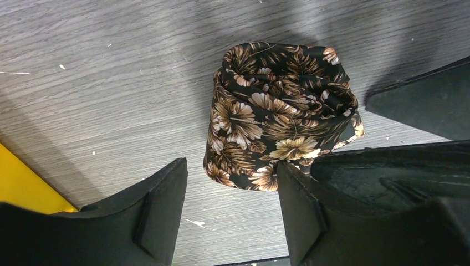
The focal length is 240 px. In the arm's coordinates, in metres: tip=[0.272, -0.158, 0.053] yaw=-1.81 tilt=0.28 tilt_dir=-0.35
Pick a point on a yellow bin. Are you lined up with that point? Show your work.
Yellow bin: at (26, 192)
Spot straight below the gripper: (231, 163)
Gap right in the image ≈ -0.162 m
Gap up in the image ≈ -0.046 m
Image right, in the arm's axes = (cos(yaw), sin(yaw)) = (cos(-1.81), sin(-1.81)) = (-0.237, -0.972)
Image up, in the arm's axes = (-sin(yaw), cos(yaw)) = (0.972, -0.237)
Move = gap right * image right + gap up * image up = -0.162 * (-0.237, -0.972) + (-0.046) * (0.972, -0.237) = (-0.006, 0.168) m
Target = tip + move = (0.272, -0.158) + (-0.006, 0.168) = (0.266, 0.010) m
Distance to move = sqrt((-0.006)^2 + 0.168^2) = 0.168 m
Lined up (within 0.02 m)? 0.168 >= 0.02, so no
